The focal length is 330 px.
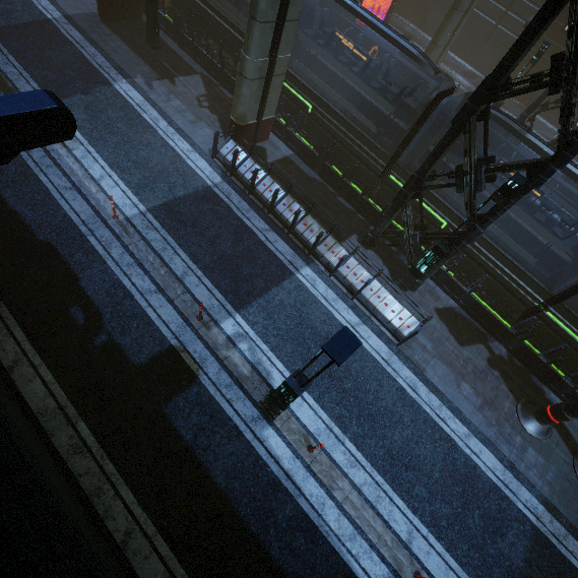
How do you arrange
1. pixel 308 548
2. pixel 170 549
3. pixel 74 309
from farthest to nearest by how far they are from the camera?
pixel 74 309 → pixel 308 548 → pixel 170 549

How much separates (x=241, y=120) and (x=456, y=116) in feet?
26.9

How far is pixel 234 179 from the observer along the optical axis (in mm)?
13756

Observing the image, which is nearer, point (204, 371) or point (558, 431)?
point (204, 371)

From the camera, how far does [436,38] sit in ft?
69.2

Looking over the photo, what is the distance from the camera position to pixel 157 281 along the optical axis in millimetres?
10214

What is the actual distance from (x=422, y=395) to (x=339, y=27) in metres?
28.5

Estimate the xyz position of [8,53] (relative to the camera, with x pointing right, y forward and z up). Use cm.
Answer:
(-1186, 1375, 992)

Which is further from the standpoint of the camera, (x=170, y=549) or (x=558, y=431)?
(x=558, y=431)

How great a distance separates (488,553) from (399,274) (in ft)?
30.6

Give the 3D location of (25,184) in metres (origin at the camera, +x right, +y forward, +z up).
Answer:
(-8.77, 10.67, 3.46)

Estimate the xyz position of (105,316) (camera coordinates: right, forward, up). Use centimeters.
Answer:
(-531, 916, -81)

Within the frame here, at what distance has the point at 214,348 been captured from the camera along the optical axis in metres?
9.62

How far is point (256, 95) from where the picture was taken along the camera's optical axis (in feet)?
43.6

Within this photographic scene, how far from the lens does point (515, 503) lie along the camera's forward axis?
995 cm

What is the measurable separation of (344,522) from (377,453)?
2069 millimetres

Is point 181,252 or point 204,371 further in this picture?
point 181,252

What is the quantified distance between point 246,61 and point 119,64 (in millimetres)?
7814

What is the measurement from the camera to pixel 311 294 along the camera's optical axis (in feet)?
38.8

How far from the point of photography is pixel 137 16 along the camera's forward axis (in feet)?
58.5

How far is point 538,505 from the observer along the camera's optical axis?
10147mm

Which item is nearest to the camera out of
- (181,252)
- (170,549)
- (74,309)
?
(170,549)

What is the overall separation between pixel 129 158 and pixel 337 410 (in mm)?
11991
